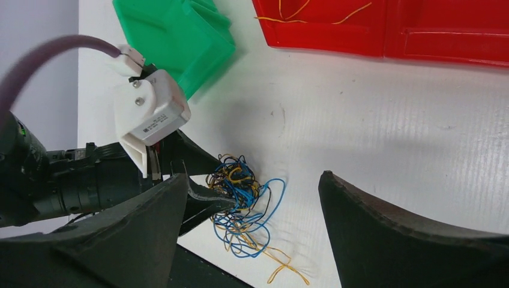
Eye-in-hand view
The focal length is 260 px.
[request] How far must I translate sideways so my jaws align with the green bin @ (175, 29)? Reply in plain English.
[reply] The off-center distance of the green bin @ (175, 29) from the gripper centerline is 12.7 cm left.
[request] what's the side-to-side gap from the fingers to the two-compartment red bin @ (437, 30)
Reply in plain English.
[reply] The side offset from the fingertips to the two-compartment red bin @ (437, 30) works out to 13.0 cm right.
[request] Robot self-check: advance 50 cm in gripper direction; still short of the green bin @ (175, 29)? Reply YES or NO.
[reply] NO
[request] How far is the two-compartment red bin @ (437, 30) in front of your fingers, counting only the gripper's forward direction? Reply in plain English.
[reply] Counting only the direction the gripper points, the two-compartment red bin @ (437, 30) is ahead of the jaw tips by 9.7 cm.
